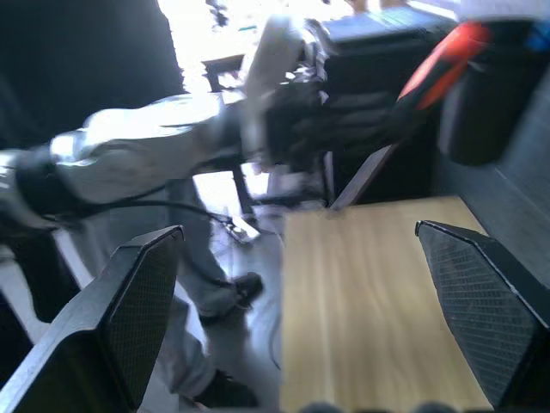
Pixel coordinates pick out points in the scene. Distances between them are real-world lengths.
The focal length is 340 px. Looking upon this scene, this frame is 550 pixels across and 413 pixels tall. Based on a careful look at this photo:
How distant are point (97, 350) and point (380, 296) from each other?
0.40m

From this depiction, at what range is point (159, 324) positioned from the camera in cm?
8.3

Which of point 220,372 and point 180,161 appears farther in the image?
point 220,372

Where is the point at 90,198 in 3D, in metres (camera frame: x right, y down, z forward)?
(-0.140, -0.006, 0.261)

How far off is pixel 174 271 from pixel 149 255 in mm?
18

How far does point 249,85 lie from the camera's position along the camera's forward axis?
211mm

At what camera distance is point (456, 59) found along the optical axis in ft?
0.79

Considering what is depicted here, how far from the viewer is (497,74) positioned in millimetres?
267

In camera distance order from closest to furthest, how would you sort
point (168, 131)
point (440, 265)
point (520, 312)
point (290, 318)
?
point (520, 312) → point (440, 265) → point (168, 131) → point (290, 318)

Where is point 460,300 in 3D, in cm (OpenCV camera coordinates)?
(4.6, 2.3, 8.3)

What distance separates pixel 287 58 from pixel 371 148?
94mm

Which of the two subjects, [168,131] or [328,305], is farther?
[328,305]

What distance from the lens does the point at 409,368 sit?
1.104ft

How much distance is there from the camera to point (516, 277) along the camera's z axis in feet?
0.22

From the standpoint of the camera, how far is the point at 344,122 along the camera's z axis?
9.77 inches

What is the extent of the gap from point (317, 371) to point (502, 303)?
1.061 ft

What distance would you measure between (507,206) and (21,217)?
0.52m

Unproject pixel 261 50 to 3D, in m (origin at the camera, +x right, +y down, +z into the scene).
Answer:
(-0.006, -0.092, 0.199)

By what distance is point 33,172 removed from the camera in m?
0.26

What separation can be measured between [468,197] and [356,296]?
25.5 cm

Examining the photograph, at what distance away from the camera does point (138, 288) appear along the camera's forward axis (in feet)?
0.24

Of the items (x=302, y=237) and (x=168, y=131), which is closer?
(x=168, y=131)

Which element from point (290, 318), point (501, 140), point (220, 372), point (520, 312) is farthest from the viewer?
point (220, 372)
